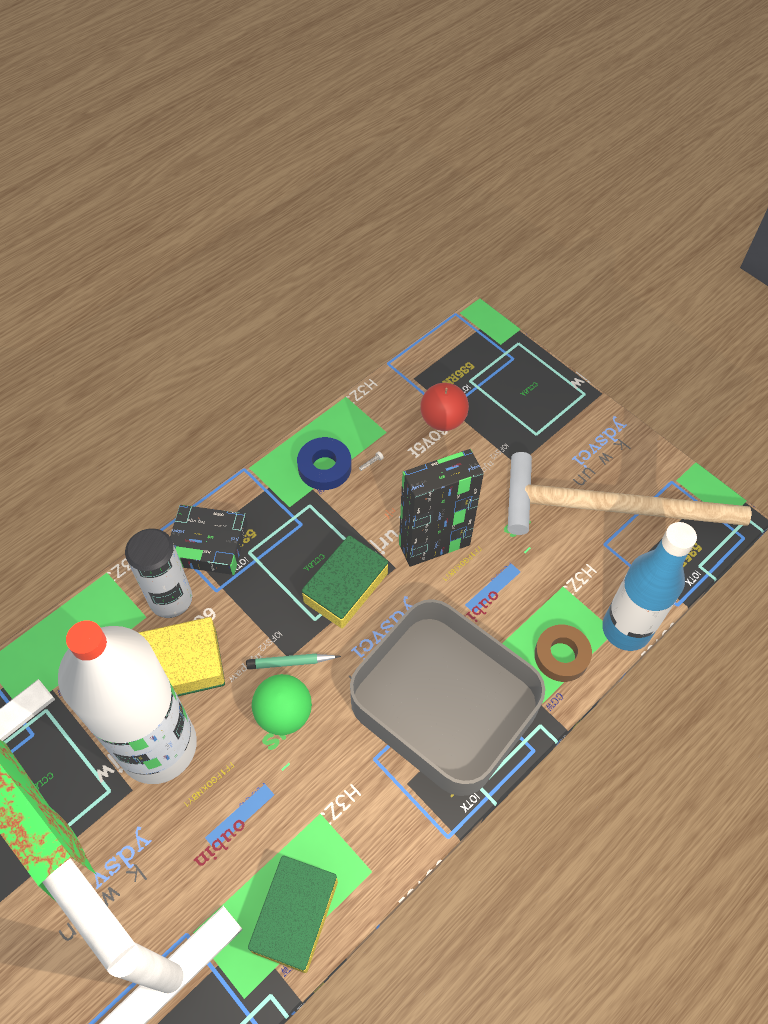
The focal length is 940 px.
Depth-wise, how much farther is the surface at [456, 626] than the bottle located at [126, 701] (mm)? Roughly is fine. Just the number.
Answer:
279
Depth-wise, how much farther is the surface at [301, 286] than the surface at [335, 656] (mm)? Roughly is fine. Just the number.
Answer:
1386
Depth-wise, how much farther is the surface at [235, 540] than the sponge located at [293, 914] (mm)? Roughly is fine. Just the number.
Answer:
225
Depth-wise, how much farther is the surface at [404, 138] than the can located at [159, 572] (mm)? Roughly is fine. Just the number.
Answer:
1762
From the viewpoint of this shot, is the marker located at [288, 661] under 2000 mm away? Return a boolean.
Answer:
true
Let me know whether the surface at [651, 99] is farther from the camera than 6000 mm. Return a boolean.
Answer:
false
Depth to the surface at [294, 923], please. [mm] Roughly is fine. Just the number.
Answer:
928
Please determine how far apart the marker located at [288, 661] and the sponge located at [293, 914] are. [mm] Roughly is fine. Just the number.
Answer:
279
